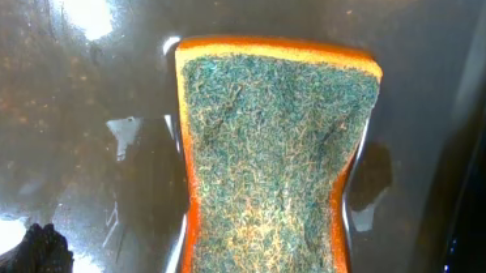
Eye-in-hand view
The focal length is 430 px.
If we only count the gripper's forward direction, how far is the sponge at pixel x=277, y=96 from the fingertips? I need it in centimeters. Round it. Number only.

3

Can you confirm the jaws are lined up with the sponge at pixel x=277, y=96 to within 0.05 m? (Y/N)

Y

